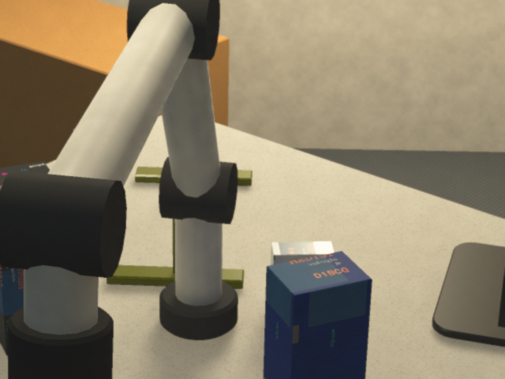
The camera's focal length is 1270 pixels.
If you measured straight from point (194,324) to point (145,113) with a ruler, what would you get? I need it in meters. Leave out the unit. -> 0.45
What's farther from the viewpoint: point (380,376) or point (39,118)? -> point (39,118)
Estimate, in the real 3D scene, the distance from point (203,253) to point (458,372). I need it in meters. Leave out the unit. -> 0.30
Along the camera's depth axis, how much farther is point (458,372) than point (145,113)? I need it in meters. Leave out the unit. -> 0.37
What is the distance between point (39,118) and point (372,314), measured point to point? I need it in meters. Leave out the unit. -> 2.03
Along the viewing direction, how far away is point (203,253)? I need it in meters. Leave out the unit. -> 1.36
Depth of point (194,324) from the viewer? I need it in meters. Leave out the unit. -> 1.37
